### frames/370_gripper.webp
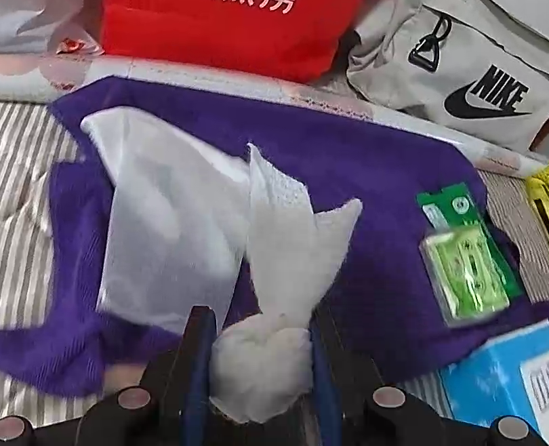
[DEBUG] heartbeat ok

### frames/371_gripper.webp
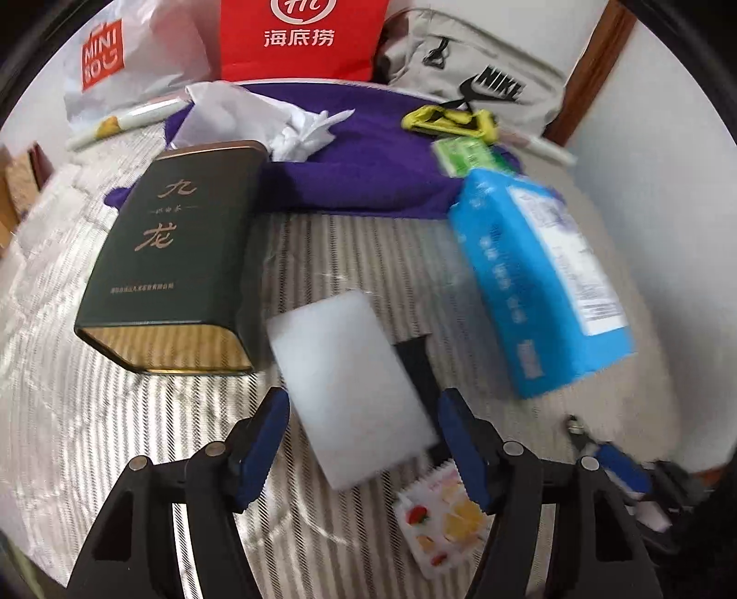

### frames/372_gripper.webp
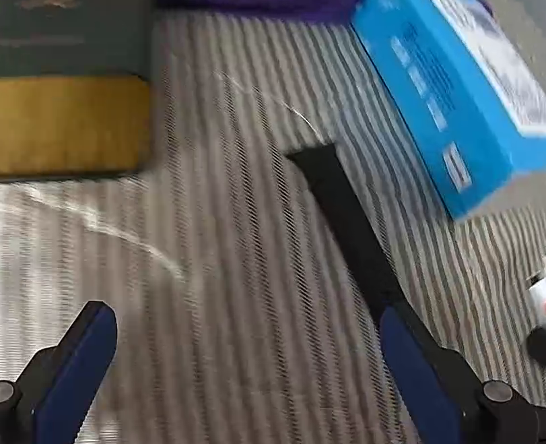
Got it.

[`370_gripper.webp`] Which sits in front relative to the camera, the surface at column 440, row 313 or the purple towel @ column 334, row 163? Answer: surface at column 440, row 313
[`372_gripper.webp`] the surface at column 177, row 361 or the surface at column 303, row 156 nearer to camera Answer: surface at column 177, row 361
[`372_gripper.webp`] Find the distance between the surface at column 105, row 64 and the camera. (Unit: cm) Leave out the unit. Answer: 11.1
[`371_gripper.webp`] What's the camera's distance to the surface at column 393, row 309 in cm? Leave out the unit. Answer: 17.2
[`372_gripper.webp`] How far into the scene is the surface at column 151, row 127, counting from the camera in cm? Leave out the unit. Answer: 18.1
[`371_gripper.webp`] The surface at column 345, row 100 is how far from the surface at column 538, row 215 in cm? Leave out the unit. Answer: 26.5
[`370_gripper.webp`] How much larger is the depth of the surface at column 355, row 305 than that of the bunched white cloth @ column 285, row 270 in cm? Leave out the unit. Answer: 13.8
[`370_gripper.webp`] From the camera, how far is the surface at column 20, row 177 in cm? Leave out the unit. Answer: 24.2
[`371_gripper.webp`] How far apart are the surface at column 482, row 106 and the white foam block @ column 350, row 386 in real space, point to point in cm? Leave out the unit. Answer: 45.7
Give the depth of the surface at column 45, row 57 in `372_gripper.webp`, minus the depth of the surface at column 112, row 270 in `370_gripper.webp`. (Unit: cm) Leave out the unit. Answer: -7.7
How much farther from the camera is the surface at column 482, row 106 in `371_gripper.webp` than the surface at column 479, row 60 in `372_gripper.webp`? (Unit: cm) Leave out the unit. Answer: 12.9
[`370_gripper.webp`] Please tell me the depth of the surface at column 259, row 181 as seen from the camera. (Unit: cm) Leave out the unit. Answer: 15.9
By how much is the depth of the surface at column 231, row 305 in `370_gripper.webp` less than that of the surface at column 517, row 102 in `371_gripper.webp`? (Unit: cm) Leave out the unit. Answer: 7.2
